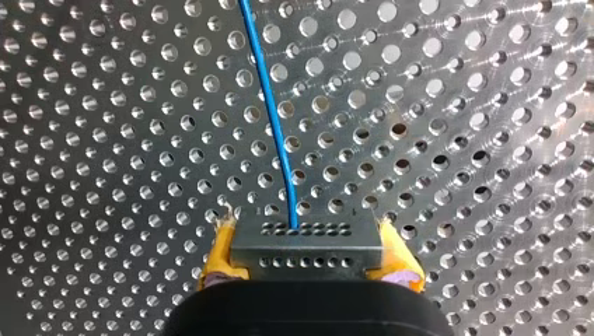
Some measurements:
the point at (184, 237) distance to camera = 10.9 inches
the point at (42, 35) depth from viewpoint = 9.8 inches
foreground pick, the point at (102, 149) vs the point at (427, 24) = The point at (427, 24)
the point at (69, 105) distance from lens = 10.2 inches
estimated depth of the point at (222, 132) = 9.7 inches
depth to the point at (395, 189) = 9.4 inches
est. distance the point at (222, 132) to the point at (69, 105) = 3.9 inches
